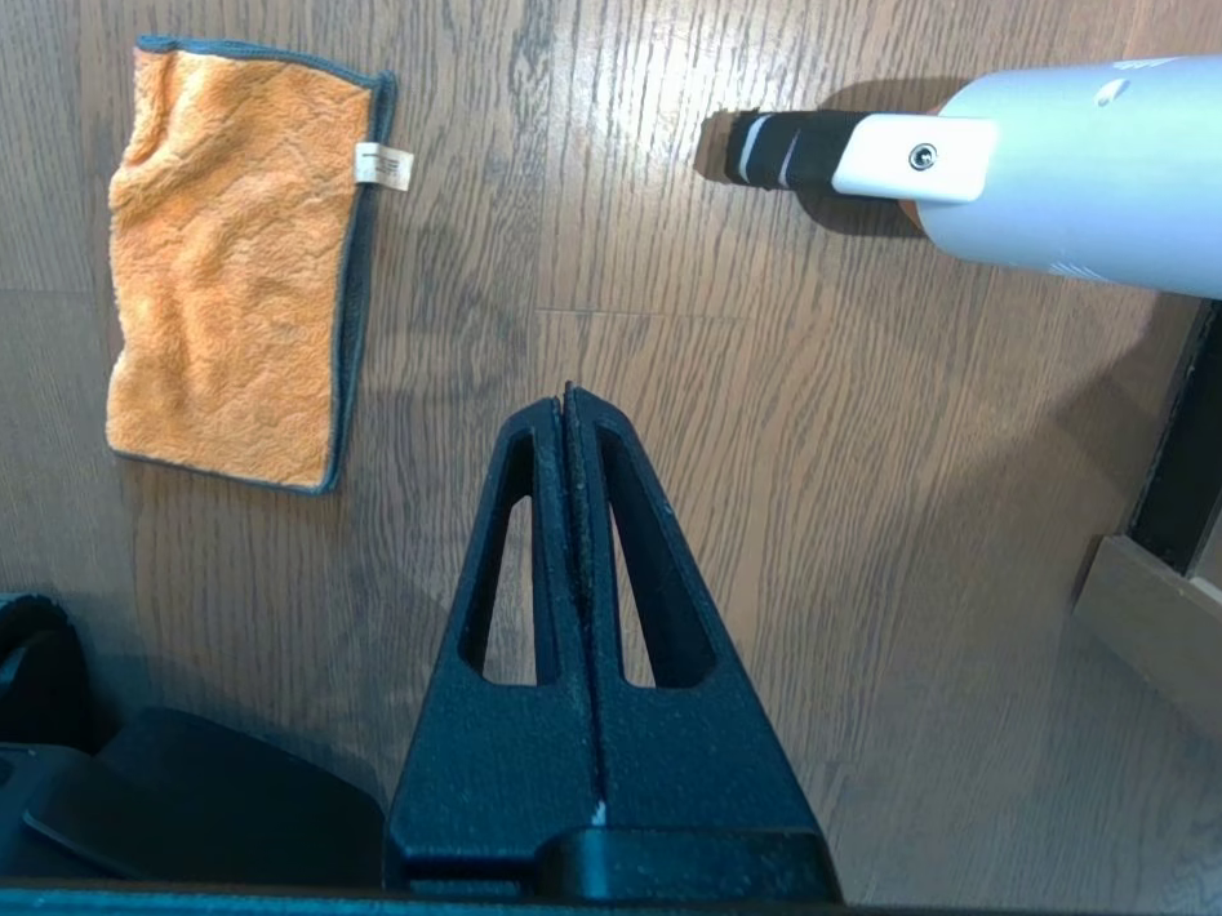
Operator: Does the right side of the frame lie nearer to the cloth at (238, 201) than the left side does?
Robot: no
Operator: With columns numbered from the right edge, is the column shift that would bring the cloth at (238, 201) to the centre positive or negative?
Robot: negative
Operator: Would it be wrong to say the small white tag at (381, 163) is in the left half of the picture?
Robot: no
